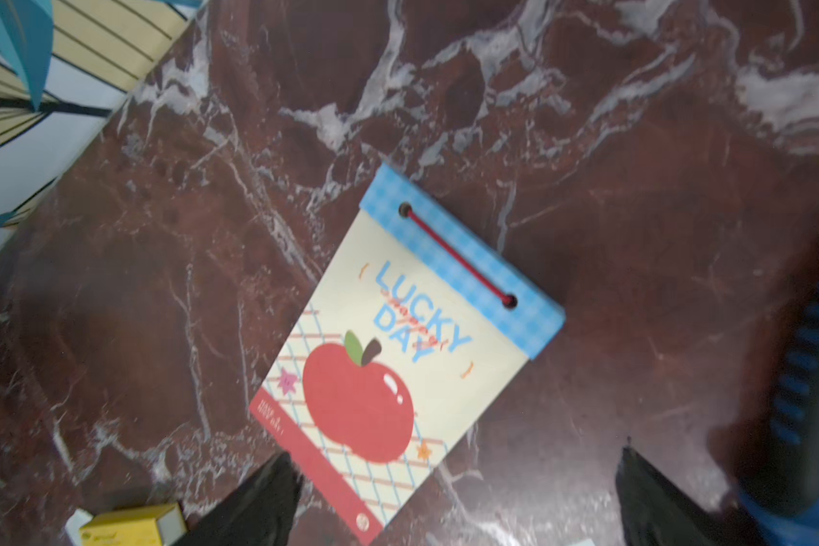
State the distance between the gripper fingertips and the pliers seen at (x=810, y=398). 11.1 cm.
